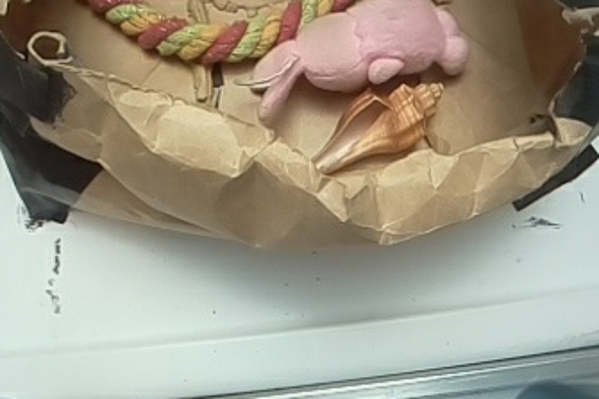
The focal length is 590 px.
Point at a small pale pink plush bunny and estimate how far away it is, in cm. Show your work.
Pixel: (367, 45)
Edges: (252, 76), (457, 25)
Size in the image = sqrt((457 - 252)^2 + (76 - 25)^2) = 211 px
Real size ≈ 9.8 cm
Depth = focal length * real size / size in the image = 590 * 9.8 / 211 = 27.4 cm
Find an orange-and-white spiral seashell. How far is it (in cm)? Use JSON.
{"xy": [383, 126], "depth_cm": 27.0}
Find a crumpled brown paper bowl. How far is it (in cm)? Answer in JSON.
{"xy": [253, 195], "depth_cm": 18.9}
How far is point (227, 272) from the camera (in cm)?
28.5
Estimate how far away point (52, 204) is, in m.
0.289
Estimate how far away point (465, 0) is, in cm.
29.0
